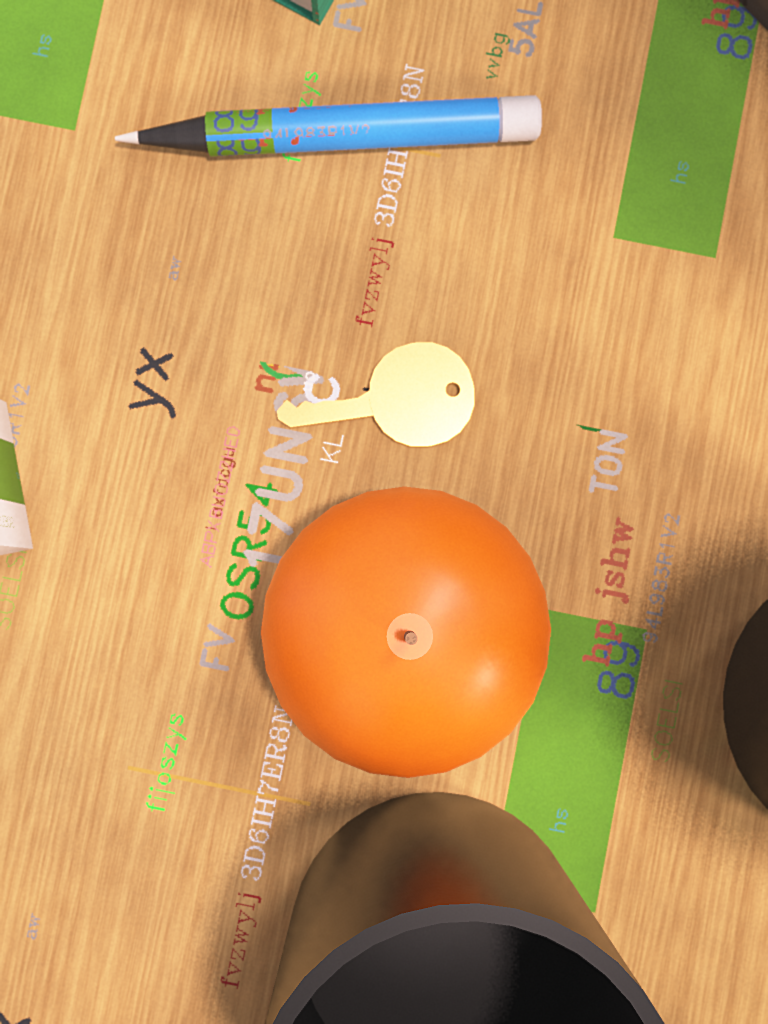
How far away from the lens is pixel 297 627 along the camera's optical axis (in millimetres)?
246

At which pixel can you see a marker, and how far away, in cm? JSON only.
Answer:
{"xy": [350, 126], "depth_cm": 29.7}

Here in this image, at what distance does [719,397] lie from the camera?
0.30 m

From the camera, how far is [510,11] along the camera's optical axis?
310mm

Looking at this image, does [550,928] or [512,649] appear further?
[512,649]

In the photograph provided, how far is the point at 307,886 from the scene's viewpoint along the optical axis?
269 mm

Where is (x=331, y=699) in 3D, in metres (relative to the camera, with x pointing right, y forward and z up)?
(-0.011, 0.242, -0.040)

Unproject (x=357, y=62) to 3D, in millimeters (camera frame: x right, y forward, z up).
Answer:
(-7, 309, 122)

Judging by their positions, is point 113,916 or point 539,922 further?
point 113,916

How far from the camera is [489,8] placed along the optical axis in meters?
0.31

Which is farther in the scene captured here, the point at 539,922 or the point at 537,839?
the point at 537,839

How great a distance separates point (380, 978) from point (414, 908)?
108 mm

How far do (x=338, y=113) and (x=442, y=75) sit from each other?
0.111 ft

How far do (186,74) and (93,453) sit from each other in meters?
0.11

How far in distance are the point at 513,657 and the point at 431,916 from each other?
0.218ft

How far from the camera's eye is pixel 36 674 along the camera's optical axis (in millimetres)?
298

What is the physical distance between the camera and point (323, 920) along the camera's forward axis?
0.716 feet

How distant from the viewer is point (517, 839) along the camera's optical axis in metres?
0.26
